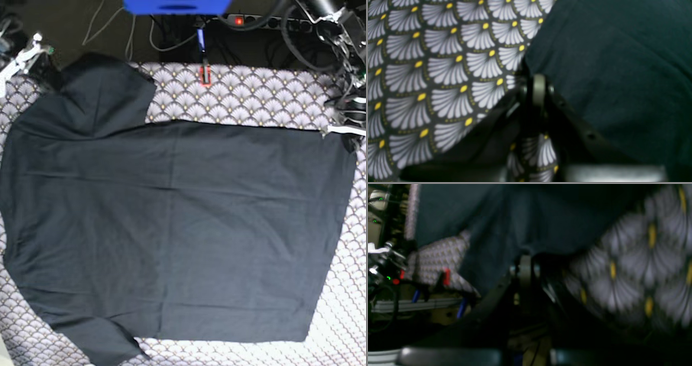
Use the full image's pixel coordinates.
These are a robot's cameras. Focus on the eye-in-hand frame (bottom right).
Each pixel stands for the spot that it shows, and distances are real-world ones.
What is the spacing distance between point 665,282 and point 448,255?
12.76 inches

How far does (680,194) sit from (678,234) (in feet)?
0.079

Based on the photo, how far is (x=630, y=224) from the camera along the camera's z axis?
0.094m

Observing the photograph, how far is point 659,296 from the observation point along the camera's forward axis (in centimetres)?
8.2

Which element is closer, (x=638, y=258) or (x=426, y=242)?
(x=638, y=258)

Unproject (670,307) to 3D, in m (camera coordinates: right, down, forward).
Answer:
(0.081, 0.018, 0.078)

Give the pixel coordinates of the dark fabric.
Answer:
[532,216]

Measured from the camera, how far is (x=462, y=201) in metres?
0.250

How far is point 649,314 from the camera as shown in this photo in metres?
0.084

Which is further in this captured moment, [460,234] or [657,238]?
[460,234]

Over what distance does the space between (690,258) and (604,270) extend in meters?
0.044

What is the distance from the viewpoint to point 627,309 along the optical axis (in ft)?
0.300

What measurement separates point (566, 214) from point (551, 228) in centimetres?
1.7

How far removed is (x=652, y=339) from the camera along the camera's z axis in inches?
3.26

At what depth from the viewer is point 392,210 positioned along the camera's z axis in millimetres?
674

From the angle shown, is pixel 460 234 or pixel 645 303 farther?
pixel 460 234

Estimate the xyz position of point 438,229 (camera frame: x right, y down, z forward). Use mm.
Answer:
(-213, -106, 320)

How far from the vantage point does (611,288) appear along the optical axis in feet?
0.322
